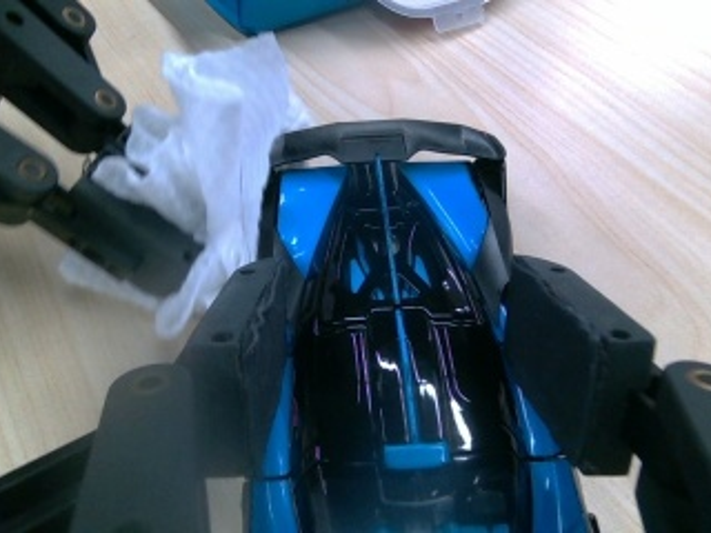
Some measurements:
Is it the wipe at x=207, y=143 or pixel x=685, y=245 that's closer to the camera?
The wipe at x=207, y=143.
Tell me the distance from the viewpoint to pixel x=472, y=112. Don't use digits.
Nineteen centimetres.
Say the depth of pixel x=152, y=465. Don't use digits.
Five centimetres.
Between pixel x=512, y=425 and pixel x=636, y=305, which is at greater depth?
Pixel x=636, y=305.
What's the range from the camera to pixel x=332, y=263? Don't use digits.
Ten centimetres.
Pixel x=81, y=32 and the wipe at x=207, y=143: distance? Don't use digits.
Four centimetres.
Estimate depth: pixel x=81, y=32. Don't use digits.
Twelve centimetres.
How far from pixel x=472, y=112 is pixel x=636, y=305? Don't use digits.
Nine centimetres.
